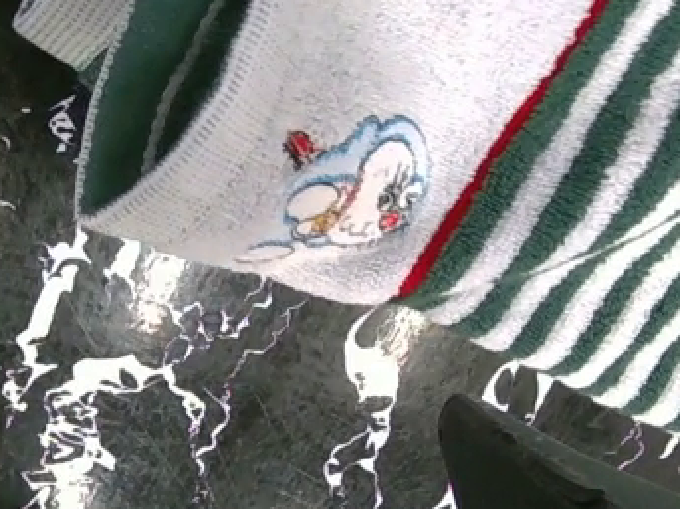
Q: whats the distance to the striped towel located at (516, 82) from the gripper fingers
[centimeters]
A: 10.1
